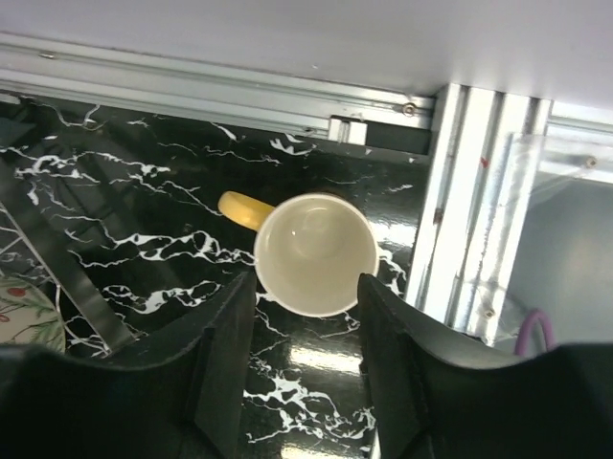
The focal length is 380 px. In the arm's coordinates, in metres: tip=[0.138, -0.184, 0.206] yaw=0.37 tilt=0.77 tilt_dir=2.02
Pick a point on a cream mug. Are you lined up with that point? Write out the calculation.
Cream mug: at (316, 243)
Going straight down, the gripper lands at: (326, 233)
Offset right in the picture ≈ -0.009 m
Offset up in the picture ≈ -0.009 m
Picture right, in the arm's axes = (cos(yaw), sin(yaw)) = (cos(0.37), sin(0.37)) = (0.932, 0.362)
Picture up, in the arm's axes = (-sin(yaw), cos(yaw)) = (-0.362, 0.932)
Move = offset right * picture right + offset up * picture up = -0.009 * (0.932, 0.362) + (-0.009) * (-0.362, 0.932) = (-0.005, -0.012) m
Target = tip + move = (0.138, -0.184) + (-0.005, -0.012) = (0.133, -0.196) m
Distance to move = sqrt((-0.005)^2 + (-0.012)^2) = 0.013 m
Lined up (within 0.02 m)? 0.013 < 0.02, so yes
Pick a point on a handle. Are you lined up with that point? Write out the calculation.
Handle: at (245, 210)
Going straight down, the gripper lands at: (326, 233)
Offset right in the picture ≈ -0.051 m
Offset up in the picture ≈ 0.024 m
Picture right, in the arm's axes = (cos(yaw), sin(yaw)) = (cos(0.37), sin(0.37)) = (0.932, 0.362)
Picture up, in the arm's axes = (-sin(yaw), cos(yaw)) = (-0.362, 0.932)
Move = offset right * picture right + offset up * picture up = -0.051 * (0.932, 0.362) + 0.024 * (-0.362, 0.932) = (-0.056, 0.004) m
Target = tip + move = (0.138, -0.184) + (-0.056, 0.004) = (0.082, -0.180) m
Distance to move = sqrt((-0.056)^2 + 0.004^2) = 0.056 m
Lined up (within 0.02 m)? 0.056 >= 0.02, so no
